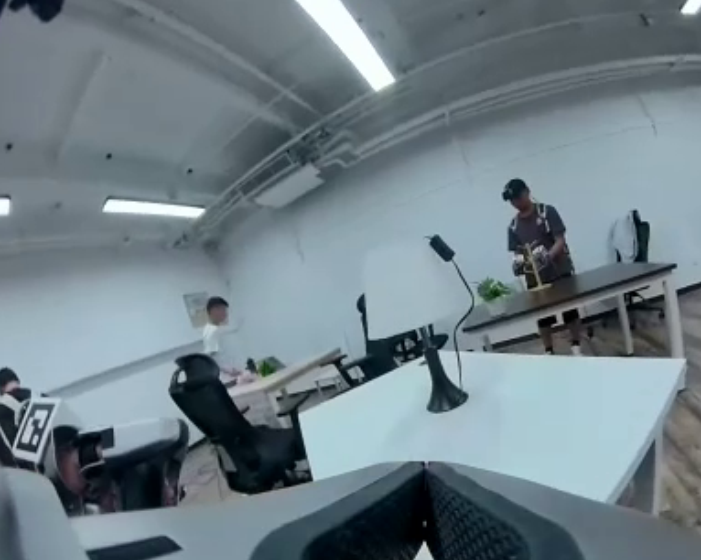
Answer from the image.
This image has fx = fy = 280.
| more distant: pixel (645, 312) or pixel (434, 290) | pixel (645, 312) |
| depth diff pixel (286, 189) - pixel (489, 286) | 2.57m |
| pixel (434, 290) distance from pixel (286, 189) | 3.78m |
